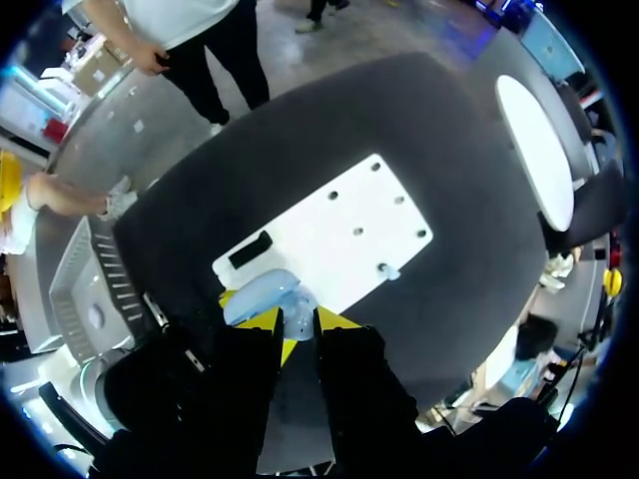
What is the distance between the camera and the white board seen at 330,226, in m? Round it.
0.29m.
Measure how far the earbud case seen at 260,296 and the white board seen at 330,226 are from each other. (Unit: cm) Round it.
20cm.
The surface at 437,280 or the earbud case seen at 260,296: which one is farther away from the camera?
The surface at 437,280.
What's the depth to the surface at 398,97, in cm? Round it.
31cm.
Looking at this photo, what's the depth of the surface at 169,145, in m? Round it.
1.09m.
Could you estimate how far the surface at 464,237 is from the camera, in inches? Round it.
11in.
